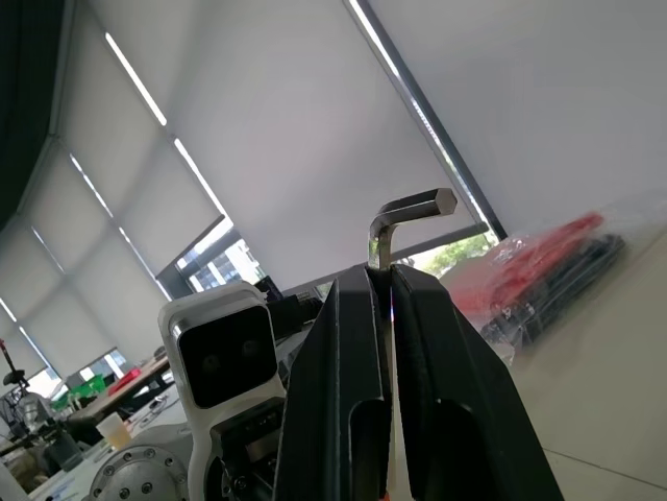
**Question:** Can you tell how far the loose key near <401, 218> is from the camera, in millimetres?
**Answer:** 95 millimetres.

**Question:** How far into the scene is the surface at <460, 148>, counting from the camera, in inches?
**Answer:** 35.5 inches.

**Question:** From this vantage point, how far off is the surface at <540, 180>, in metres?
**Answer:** 0.838 metres.

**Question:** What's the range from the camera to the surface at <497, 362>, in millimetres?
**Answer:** 66 millimetres.

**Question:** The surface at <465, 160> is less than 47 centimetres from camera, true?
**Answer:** Nope.

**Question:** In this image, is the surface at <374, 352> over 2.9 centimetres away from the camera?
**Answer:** Yep.

